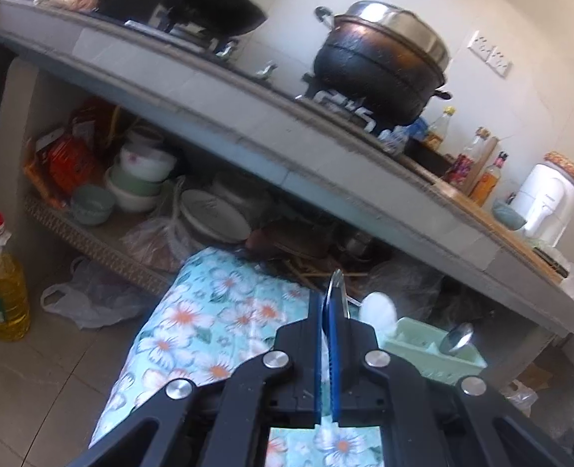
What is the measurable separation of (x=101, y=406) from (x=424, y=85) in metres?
1.04

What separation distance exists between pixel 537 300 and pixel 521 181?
2.194ft

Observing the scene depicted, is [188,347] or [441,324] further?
[441,324]

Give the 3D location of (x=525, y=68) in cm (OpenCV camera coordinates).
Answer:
(86.0, -61.0, 75.1)

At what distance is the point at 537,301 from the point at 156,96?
80.9 cm

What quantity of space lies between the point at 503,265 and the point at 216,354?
0.49 metres

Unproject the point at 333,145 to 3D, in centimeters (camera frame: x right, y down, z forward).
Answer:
(6.0, -11.7, 39.3)

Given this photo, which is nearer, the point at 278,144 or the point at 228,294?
the point at 278,144

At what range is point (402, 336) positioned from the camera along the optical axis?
37.6 centimetres

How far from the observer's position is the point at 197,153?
0.98 meters

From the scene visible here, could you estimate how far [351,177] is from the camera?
409 millimetres

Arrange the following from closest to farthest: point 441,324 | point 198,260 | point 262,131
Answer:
point 262,131, point 198,260, point 441,324

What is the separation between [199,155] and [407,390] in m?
1.02

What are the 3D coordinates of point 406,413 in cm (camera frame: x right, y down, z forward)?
(2.6, 4.0, 5.6)

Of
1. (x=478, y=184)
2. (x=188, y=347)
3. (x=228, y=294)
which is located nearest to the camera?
(x=188, y=347)

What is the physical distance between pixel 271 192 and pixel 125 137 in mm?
498

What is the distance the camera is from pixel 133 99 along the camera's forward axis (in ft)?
1.31

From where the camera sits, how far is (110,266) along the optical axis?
0.60 metres

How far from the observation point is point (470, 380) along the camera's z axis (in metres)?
0.06

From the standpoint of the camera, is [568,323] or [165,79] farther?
[568,323]

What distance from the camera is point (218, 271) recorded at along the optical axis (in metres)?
0.49

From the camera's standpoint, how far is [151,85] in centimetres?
36.7

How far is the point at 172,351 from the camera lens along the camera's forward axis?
1.052 ft
